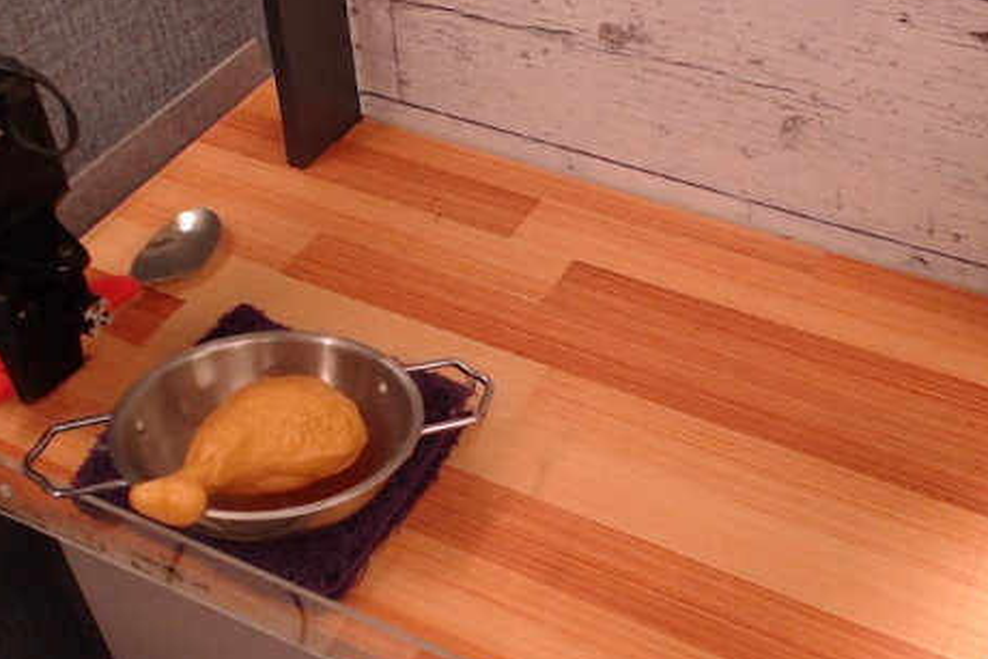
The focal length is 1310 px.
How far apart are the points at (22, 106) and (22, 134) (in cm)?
0.9
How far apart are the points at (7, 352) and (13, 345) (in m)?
0.007
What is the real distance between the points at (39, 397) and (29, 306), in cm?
3.9
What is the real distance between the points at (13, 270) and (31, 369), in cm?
3.6
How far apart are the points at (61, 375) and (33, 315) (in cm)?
3.8
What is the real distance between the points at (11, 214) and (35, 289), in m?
0.026
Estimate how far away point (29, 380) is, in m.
0.447
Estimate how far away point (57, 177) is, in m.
0.442
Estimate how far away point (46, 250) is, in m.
0.416
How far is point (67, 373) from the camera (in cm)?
46.7
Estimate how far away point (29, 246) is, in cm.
41.8
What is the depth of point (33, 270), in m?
0.427
